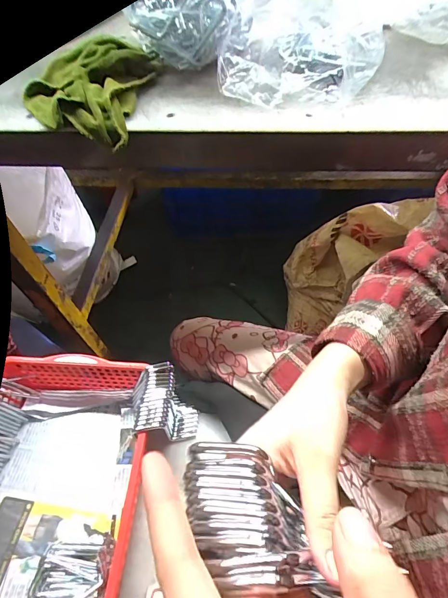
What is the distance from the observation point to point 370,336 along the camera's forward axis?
0.270 meters

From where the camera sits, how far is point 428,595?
0.762ft

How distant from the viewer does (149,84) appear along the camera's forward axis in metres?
0.465

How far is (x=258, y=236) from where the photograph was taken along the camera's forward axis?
149.9 cm

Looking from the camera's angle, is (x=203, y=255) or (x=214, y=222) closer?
(x=214, y=222)

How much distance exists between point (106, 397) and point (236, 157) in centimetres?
42.4

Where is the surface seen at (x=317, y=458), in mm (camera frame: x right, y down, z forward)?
(53, 90, 198)

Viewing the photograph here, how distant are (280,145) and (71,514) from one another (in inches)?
22.42

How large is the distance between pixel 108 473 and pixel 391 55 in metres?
0.697

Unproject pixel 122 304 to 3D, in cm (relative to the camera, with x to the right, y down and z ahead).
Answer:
(-41.0, 2.2, 140.4)

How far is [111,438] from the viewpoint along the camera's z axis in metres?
0.555

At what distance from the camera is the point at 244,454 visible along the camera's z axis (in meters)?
0.185

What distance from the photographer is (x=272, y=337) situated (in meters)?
0.551

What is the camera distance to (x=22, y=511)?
1.644 feet

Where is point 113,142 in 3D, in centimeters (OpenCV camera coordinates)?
(-13.2, -18.8, 41.8)

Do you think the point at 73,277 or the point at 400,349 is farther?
the point at 73,277

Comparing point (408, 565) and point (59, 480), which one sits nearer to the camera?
point (408, 565)

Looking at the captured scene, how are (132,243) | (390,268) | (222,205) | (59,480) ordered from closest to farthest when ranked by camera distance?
(390,268) < (59,480) < (222,205) < (132,243)

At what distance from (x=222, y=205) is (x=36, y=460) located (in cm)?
103.2

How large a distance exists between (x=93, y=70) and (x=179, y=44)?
12.2 cm

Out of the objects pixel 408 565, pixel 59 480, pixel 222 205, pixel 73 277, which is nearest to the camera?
pixel 408 565

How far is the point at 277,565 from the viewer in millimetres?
139

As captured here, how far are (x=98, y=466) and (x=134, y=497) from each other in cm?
8.2
